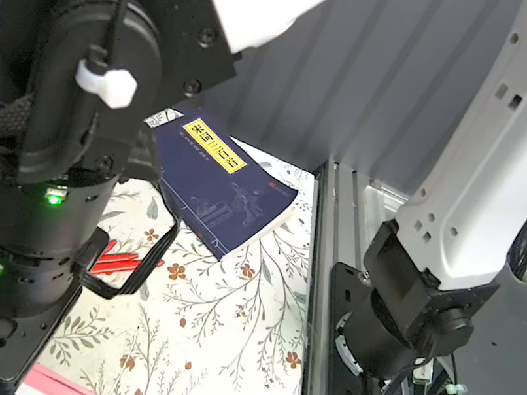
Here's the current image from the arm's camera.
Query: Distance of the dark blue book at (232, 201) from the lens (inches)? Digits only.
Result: 19.6
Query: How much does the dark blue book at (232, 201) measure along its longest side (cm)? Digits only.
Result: 18.0
